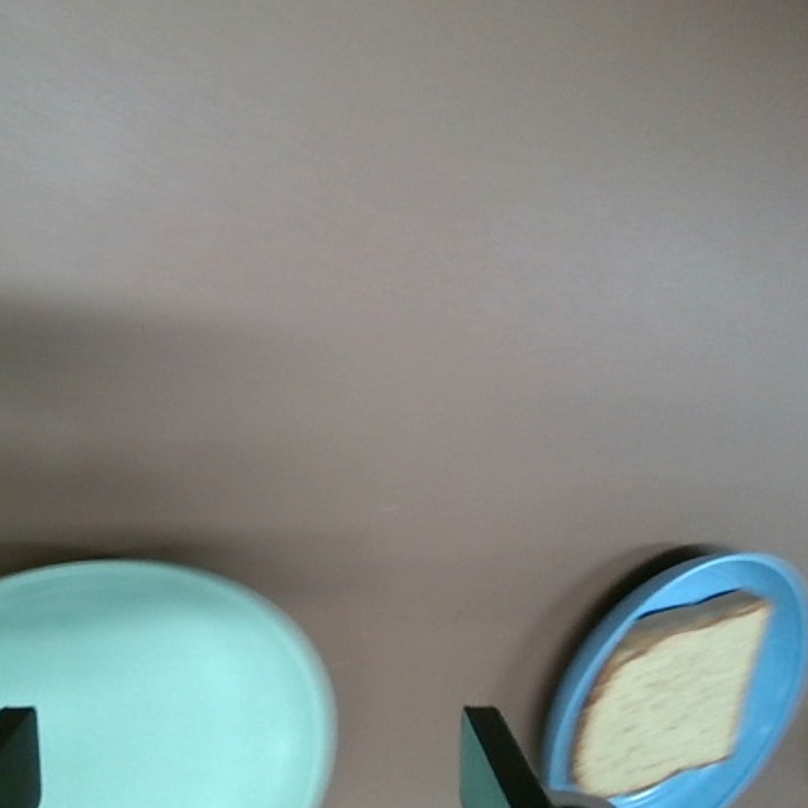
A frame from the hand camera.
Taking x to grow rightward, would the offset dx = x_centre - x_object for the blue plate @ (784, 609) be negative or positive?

Negative

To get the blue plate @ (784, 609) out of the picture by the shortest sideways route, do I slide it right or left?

Right

